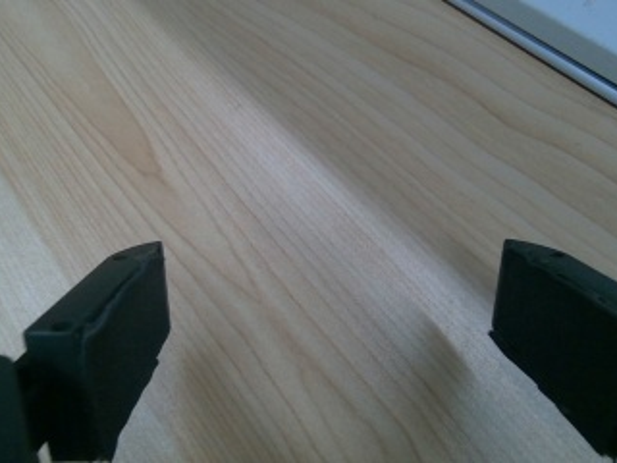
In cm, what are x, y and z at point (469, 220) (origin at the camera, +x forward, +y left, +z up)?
(13.1, -5.0, 0.3)

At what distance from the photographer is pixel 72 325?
2.35 inches

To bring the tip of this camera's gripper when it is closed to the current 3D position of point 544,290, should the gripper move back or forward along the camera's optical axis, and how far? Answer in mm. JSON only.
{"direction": "back", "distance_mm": 35}

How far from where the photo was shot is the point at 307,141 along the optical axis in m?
0.141

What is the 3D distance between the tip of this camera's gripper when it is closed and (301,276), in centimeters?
1.1

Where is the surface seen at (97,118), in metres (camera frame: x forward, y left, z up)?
(0.141, 0.073, 0.039)

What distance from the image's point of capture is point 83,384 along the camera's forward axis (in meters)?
0.059

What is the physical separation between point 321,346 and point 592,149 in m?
0.116

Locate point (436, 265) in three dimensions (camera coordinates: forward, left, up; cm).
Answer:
(12.4, -3.7, -1.0)

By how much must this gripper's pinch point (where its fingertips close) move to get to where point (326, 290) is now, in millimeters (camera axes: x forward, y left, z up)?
(6, 0, -8)

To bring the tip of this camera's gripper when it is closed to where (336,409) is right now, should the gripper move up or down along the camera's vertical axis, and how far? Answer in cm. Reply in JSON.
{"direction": "down", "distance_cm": 3.6}

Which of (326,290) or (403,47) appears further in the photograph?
(403,47)

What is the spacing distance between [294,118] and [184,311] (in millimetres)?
75

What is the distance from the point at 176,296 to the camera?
11.5 centimetres

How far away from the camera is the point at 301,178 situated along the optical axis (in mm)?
135

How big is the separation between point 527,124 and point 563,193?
29mm

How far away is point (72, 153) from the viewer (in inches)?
5.30

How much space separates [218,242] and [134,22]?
10.5cm

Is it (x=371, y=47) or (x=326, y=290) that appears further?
(x=371, y=47)

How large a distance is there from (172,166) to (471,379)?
10.8 centimetres

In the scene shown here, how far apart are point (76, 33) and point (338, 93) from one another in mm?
106

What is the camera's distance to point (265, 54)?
15.9cm

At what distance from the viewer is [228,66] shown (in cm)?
15.5

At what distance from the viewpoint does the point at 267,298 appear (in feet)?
0.382
